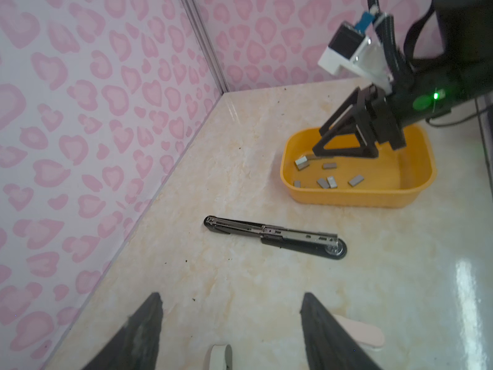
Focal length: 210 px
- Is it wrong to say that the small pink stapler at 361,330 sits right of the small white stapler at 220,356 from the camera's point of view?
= no
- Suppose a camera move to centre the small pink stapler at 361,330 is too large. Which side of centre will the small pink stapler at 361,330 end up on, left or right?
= left
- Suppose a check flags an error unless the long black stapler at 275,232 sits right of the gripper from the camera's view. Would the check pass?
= yes
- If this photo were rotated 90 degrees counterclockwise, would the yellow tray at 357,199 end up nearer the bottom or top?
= top
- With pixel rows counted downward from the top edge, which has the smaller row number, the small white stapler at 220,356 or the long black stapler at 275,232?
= the long black stapler
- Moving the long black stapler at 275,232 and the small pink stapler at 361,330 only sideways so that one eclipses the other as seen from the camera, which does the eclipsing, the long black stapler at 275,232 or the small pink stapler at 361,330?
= the small pink stapler
